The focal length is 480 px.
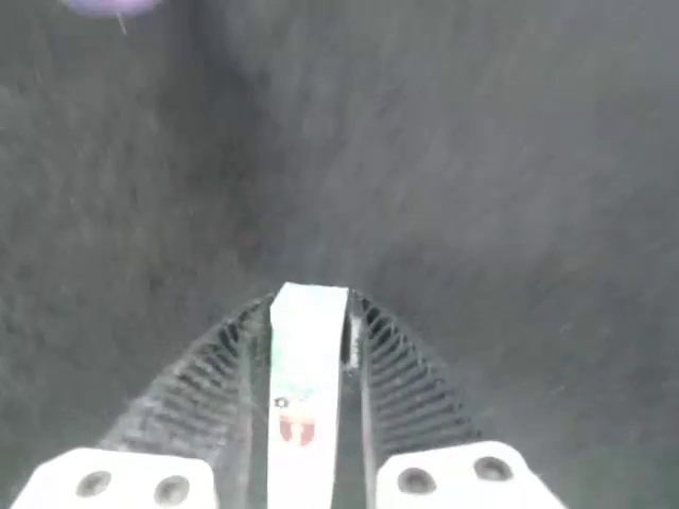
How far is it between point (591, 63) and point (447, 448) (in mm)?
149

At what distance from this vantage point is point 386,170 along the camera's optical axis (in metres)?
0.17

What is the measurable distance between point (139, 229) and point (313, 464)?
3.93 inches

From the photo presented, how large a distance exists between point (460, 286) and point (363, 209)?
44 mm

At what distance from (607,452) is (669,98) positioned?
0.420 ft

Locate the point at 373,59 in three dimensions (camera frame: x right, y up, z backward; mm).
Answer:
(14, 67, -168)

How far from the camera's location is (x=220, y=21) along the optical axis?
16.8 cm

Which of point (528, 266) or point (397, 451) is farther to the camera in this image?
point (528, 266)

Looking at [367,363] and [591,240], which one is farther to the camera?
[591,240]

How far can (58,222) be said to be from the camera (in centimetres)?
17.1

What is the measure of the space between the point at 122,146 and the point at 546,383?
0.566ft

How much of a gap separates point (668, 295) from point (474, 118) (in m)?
0.09

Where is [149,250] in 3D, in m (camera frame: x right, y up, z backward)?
(-0.066, 0.000, -0.171)

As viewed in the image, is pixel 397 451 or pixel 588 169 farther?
pixel 588 169

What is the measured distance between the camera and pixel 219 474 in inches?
3.13

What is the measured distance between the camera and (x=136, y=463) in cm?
7.6

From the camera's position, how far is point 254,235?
0.17 metres

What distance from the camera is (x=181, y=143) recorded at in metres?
0.17

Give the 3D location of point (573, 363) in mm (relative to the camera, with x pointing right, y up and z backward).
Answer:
(85, -41, -172)

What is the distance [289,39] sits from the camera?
0.551 feet

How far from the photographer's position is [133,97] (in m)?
0.17
